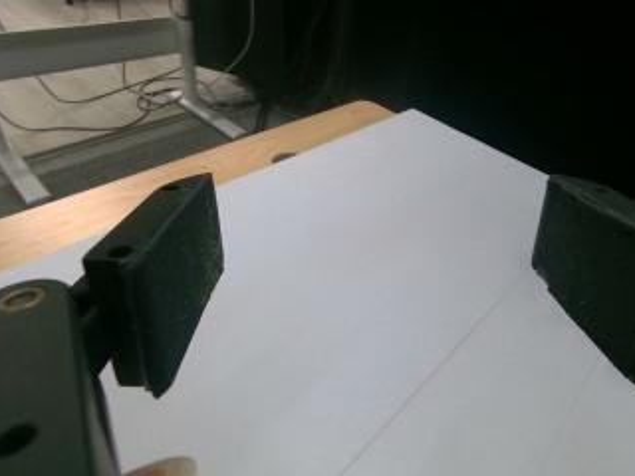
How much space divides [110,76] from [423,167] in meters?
2.234

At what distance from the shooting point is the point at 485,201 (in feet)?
1.693

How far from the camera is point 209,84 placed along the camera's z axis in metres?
2.302

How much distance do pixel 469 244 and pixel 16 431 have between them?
17.47 inches

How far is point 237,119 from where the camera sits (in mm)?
2043

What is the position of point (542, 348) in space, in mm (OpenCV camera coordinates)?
(192, 94, 351)

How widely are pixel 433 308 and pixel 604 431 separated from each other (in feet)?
0.505

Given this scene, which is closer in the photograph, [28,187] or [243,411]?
[243,411]

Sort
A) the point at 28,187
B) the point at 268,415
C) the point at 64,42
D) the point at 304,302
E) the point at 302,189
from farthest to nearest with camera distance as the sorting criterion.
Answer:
the point at 64,42
the point at 28,187
the point at 302,189
the point at 304,302
the point at 268,415

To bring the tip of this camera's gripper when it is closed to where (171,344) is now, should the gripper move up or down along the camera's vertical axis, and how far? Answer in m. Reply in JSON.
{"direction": "down", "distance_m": 0.025}

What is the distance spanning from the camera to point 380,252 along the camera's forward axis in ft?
1.393

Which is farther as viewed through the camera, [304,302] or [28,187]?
[28,187]

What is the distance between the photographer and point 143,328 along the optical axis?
0.078 m

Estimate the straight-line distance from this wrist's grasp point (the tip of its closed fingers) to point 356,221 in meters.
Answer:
0.354

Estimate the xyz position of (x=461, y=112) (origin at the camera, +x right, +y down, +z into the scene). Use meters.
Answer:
(0.478, -0.418, 1.392)

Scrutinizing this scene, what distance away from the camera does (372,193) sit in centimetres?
50.2

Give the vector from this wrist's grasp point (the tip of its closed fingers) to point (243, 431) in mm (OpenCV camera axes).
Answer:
(-60, 129, 173)

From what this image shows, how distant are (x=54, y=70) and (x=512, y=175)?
66.77 inches

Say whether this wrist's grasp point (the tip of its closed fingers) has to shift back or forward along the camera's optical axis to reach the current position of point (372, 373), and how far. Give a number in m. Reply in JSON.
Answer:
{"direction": "forward", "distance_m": 0.213}

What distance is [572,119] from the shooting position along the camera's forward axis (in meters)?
1.111

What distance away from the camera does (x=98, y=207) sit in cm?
46.9

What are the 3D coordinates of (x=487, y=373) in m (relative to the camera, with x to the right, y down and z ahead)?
(0.133, 0.107, 0.327)

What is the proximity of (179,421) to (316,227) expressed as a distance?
226 millimetres

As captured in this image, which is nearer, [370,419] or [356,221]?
[370,419]

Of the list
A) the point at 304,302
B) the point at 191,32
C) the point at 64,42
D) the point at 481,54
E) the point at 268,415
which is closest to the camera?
the point at 268,415

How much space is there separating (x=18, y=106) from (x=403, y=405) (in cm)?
222.4

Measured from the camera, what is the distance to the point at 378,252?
424mm
